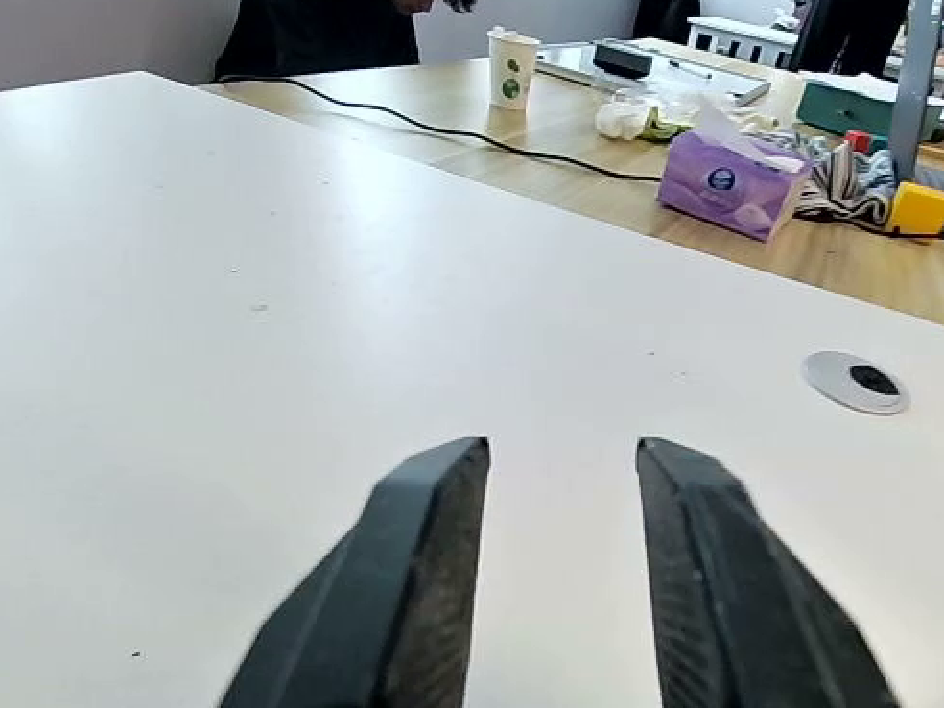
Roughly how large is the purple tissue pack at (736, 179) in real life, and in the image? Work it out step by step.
True span: about 11.6 cm
Opposite edges: (669, 155), (795, 201)
Apparent span = sqrt((795 - 669)^2 + (201 - 155)^2) = 134 px
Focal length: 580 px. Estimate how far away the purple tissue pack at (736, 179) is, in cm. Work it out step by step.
Depth = focal length * true span / apparent span = 580 * 11.6 / 134 = 50.2 cm
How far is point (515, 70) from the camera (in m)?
0.724
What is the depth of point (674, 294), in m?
0.375
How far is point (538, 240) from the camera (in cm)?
40.9
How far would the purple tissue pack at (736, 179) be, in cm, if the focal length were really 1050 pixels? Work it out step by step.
Depth = focal length * true span / apparent span = 1050 * 11.6 / 134 = 90.9 cm
